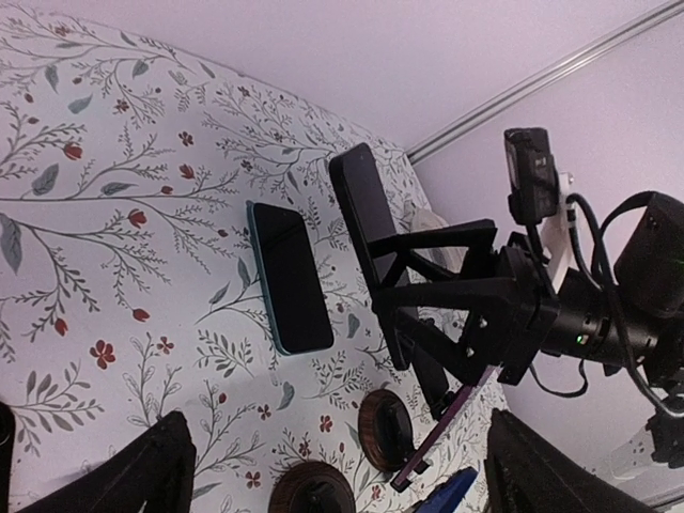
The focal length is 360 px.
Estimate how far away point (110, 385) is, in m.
0.180
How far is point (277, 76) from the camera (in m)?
0.471
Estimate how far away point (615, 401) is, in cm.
59.2
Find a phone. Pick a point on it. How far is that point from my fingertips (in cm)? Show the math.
Where the fingertips would meet: pixel (339, 435), depth ≈ 9.4 cm
Phone: pixel (285, 264), depth ≈ 33.9 cm
Forward = object depth - fingertip depth = 33.9 - 9.4 = 24.5 cm
Right of the fingertips ≈ -4.9 cm
Down from the fingertips ≈ -4.0 cm
Distance = √(forward² + right² + down²) = √(24.5² + (-4.9)² + (-4.0)²) = 25.3 cm
